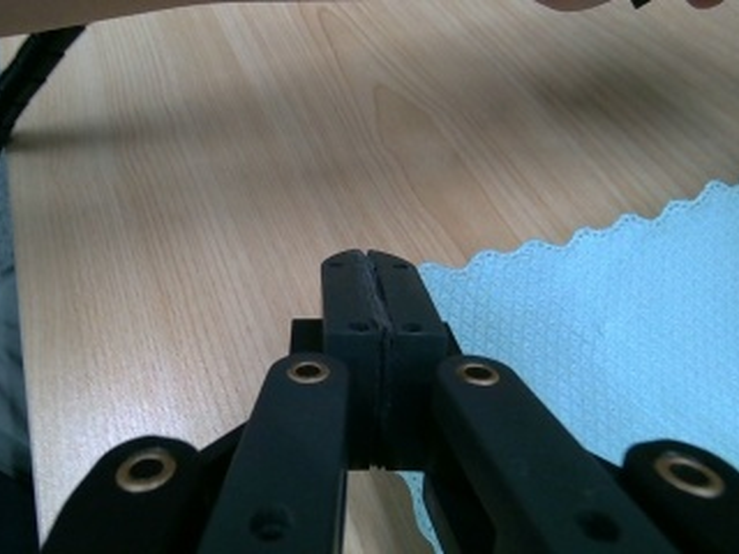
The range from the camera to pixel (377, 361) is 7.9 cm.
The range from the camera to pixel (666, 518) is 5.4 cm.
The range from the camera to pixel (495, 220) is 16.8 cm.
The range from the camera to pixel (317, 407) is 6.3 cm.
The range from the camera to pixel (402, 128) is 18.8 cm.
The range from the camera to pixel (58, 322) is 13.4 cm.
